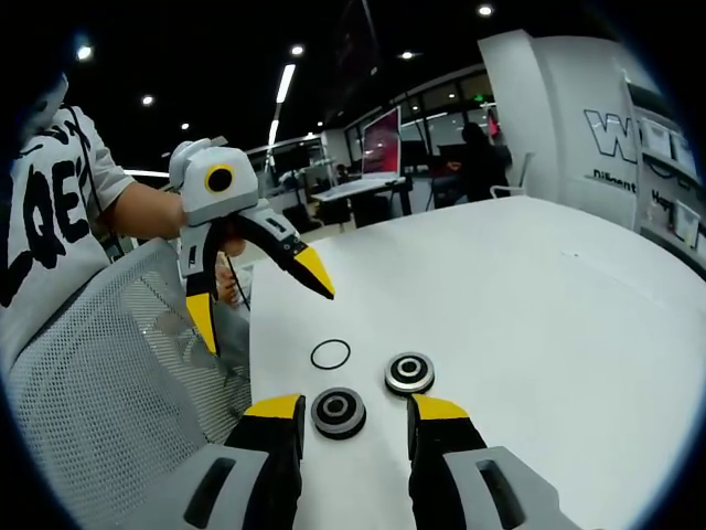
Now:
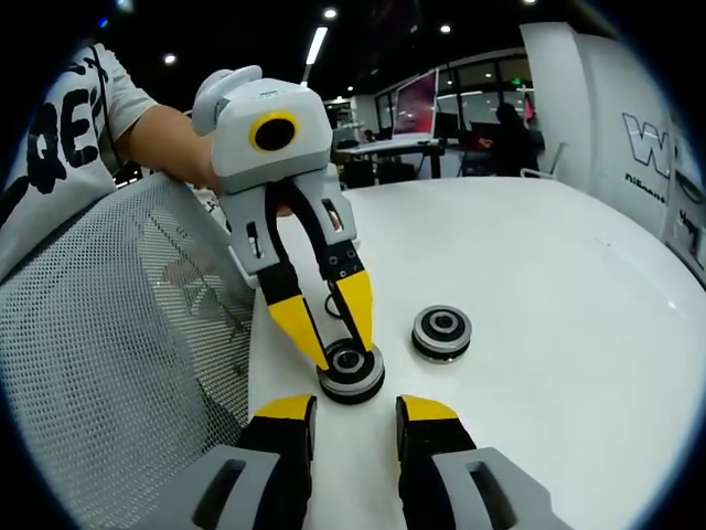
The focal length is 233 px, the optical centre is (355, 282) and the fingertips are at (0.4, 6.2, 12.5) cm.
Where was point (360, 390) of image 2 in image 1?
[347, 427]
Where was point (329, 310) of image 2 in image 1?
[315, 363]
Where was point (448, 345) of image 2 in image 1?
[414, 385]
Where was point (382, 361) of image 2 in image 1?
[362, 403]
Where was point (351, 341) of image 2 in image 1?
[336, 390]
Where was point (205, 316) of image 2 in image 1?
[198, 364]
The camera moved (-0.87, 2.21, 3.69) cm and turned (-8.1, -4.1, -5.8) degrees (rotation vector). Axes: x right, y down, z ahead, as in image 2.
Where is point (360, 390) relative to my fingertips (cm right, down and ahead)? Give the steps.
In image 1: (347, 427)
Lens distortion: too large to triangulate
Depth ≈ 12.3 cm
Right of the camera ≈ 0.3 cm
Down from the camera ≈ 6.1 cm
Offset = (right, down, depth) - fingertips = (0.3, 6.1, 12.3) - (0.4, 6.2, 12.5) = (-0.1, -0.1, -0.2) cm
Would the fingertips close on that exact spot? yes
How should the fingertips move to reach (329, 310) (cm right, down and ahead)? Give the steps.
In image 1: (315, 363)
Lens distortion: too large to triangulate
Depth ≈ 20.3 cm
Right of the camera = (x - centre x) × depth / focal length = (329 - 355) × 20.3 / 233 = -2.3 cm
Down from the camera = (y - centre y) × depth / focal length = (310 - 282) × 20.3 / 233 = 2.4 cm
Offset = (right, down, depth) - fingertips = (-2.3, 2.4, 20.3) - (0.4, 6.2, 12.5) = (-2.7, -3.8, 7.8) cm
Would the fingertips close on that exact spot? no
